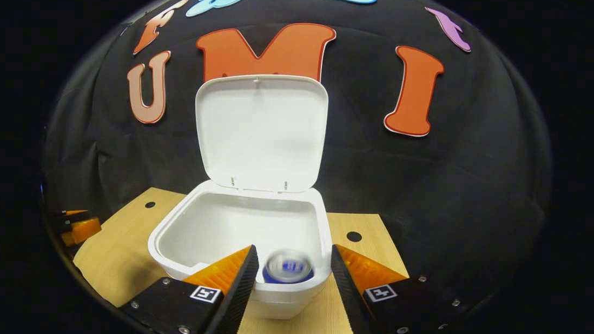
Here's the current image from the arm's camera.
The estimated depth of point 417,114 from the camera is 14 inches.
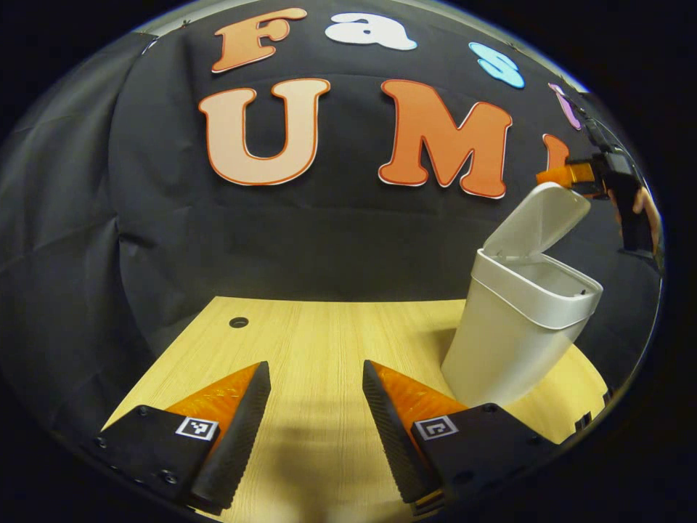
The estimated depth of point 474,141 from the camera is 17 inches.
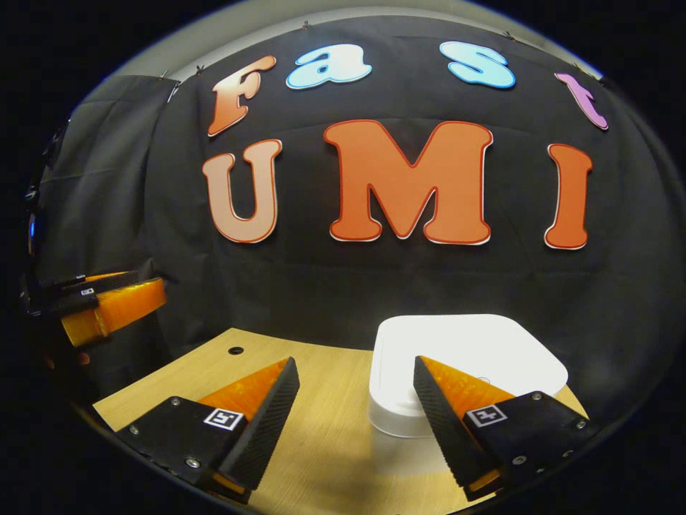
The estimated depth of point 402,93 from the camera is 14 inches.
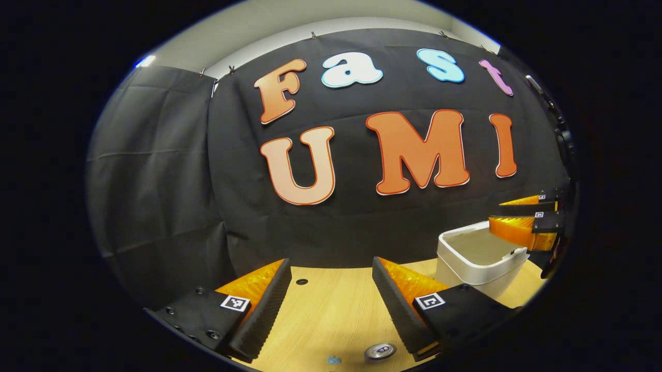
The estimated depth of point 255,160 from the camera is 19 inches.
